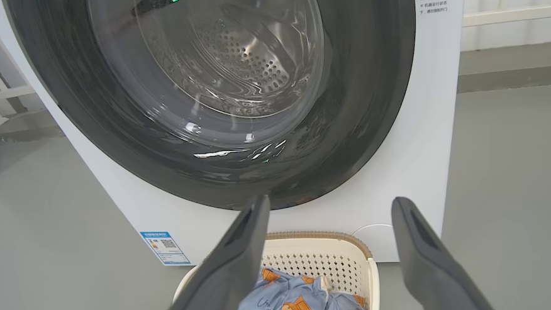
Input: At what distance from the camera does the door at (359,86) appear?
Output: about 329 millimeters
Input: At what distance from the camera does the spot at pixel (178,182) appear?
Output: about 476 millimeters
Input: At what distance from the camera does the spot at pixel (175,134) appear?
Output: about 461 millimeters
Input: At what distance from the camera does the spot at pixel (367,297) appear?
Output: about 470 millimeters
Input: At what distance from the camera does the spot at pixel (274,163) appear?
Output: about 418 millimeters
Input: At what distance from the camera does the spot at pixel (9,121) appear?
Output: about 1609 millimeters
